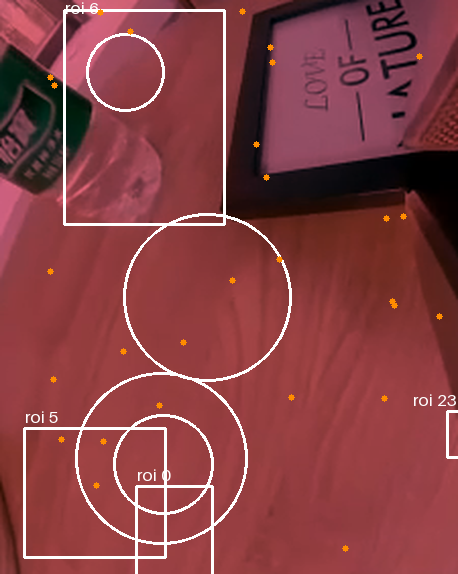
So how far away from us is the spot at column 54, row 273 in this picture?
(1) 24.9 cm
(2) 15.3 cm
1
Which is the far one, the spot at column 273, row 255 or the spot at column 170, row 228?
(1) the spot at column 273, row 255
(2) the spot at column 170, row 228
2
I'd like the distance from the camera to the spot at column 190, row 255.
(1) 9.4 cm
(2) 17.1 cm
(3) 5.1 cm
2
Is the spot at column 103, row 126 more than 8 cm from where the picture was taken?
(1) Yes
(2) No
1
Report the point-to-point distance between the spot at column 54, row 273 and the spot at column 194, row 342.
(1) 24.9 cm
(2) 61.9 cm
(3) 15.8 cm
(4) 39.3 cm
3
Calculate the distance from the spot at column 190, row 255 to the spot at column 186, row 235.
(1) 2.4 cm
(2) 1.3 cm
2
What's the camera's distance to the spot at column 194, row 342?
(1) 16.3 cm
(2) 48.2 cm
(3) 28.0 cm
1
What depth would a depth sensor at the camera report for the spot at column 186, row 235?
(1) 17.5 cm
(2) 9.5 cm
1
